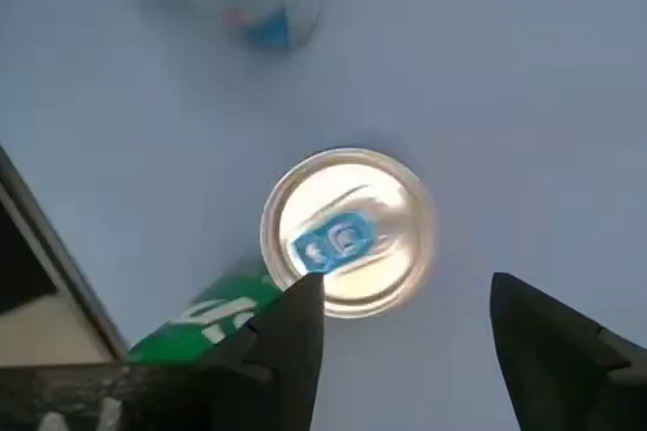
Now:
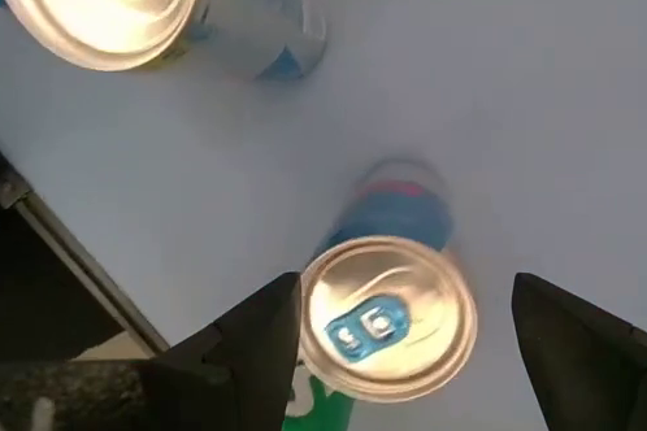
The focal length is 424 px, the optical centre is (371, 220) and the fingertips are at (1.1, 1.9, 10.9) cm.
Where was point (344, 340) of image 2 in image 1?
[310, 255]
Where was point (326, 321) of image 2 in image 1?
[296, 235]
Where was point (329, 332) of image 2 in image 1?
[297, 247]
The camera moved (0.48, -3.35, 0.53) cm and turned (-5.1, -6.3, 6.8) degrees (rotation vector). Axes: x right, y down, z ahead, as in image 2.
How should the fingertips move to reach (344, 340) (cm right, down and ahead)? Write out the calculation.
Match in image 1: (310, 255)
Lens distortion: small
With the camera's turn undone = (310, 255) rotated by (5.1, 6.3, -6.8) degrees = (359, 221)
Shift in y = 221 − 340 = -119 px
Pixels from centre = 221 − 220 = 1 px
Depth = (focal length × move down − pixels from centre × move ahead) ÷ shift = (424 × (-3.35) − 1 × 0.53) ÷ (-119) = (-1420.4 − 0.53) ÷ (-119) = -1420.93 ÷ (-119) = 11.9 cm
Right of the camera = (x − centre x) × depth ÷ focal length = (344 − 371) × 11.9 ÷ 424 = -0.8 cm
Down from the camera = (y − centre y) × depth ÷ focal length = (340 − 220) × 11.9 ÷ 424 = 3.4 cm
From the fingertips = (right, down, depth) − fingertips = (-0.8, 3.4, 11.9) − (1.1, 1.9, 10.9) = (-1.9, 1.5, 1.0) cm
If I closed now, would that point be between the fingertips? maybe
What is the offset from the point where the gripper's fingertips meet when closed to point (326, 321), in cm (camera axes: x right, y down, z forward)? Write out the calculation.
Match in image 1: (296, 235)
Lens distortion: small
With the camera's turn undone = (296, 235) rotated by (5.1, 6.3, -6.8) degrees = (343, 203)
Shift in y = 203 − 321 = -118 px
Pixels from centre = 203 − 220 = -17 px
Depth = (focal length × move down − pixels from centre × move ahead) ÷ shift = (424 × (-3.35) − (-17) × 0.53) ÷ (-118) = (-1420.4 − (-9.01)) ÷ (-118) = -1411.39 ÷ (-118) = 12.0 cm
Right of the camera = (x − centre x) × depth ÷ focal length = (326 − 371) × 12.0 ÷ 424 = -1.3 cm
Down from the camera = (y − centre y) × depth ÷ focal length = (321 − 220) × 12.0 ÷ 424 = 2.9 cm
From the fingertips = (right, down, depth) − fingertips = (-1.3, 2.9, 12.0) − (1.1, 1.9, 10.9) = (-2.4, 1.0, 1.1) cm
If I closed now, would that point be between the fingertips? maybe
